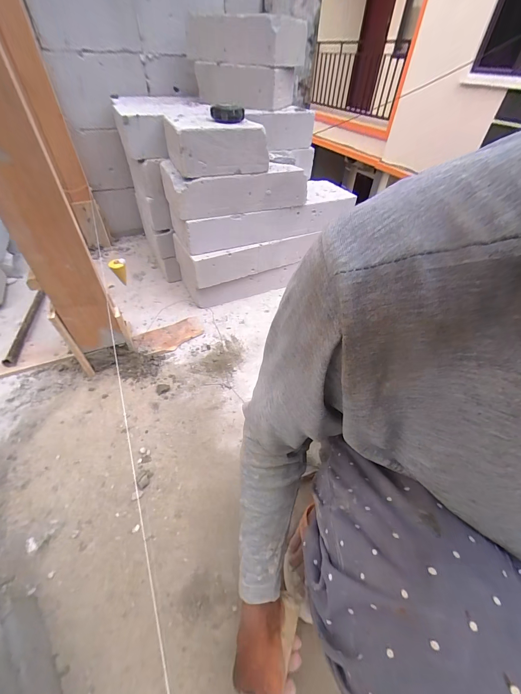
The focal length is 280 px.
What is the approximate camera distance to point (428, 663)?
0.136 meters

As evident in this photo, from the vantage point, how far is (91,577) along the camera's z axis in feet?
1.572

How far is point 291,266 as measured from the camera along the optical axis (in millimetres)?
1059

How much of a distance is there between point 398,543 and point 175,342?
31.13 inches

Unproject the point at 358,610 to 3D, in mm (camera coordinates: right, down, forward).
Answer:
(59, 159, 171)

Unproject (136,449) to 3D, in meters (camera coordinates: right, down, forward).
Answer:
(-0.276, 0.227, 0.630)

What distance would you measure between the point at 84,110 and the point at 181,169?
847mm

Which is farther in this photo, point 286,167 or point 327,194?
point 327,194

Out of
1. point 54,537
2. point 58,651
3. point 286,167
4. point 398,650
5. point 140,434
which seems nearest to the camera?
point 398,650

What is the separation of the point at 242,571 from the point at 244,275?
814 mm

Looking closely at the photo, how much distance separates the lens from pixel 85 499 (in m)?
0.562

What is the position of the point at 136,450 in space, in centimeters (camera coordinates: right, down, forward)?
(-27.4, 23.0, 62.5)

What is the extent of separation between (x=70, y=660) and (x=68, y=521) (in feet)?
0.645

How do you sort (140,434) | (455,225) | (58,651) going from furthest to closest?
1. (140,434)
2. (58,651)
3. (455,225)

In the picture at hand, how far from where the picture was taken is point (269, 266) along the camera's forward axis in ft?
3.302

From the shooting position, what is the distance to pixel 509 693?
0.418 feet

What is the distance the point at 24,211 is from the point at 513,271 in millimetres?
681

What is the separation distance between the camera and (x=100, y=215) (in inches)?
49.06

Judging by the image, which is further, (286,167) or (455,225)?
(286,167)

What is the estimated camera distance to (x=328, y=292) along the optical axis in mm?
136

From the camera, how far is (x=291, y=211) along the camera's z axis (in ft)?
2.972

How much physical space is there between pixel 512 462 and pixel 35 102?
1.444 metres

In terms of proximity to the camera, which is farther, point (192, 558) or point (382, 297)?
point (192, 558)
